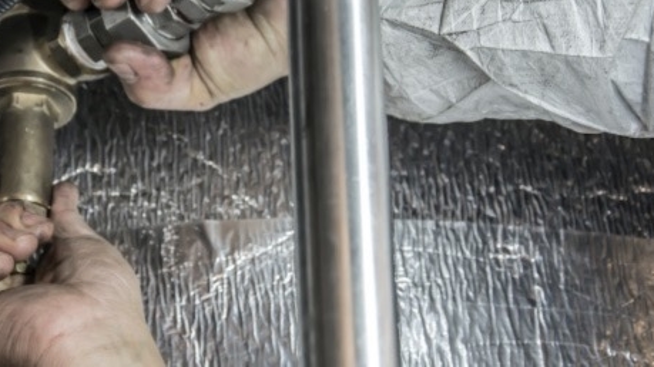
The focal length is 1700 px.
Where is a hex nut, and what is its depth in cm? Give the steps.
Location: (140, 30)
Endpoints: (103, 14), (187, 49)
Apparent span = √((187 − 103)² + (49 − 14)²) = 91 px
True span ≈ 6.1 cm
Distance = focal length × true span / apparent span = 1700 × 6.1 / 91 = 114.0 cm
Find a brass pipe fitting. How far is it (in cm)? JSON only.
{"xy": [27, 97], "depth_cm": 115.4}
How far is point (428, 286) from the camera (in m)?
1.154
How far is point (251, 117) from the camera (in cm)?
124.0
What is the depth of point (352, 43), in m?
0.843
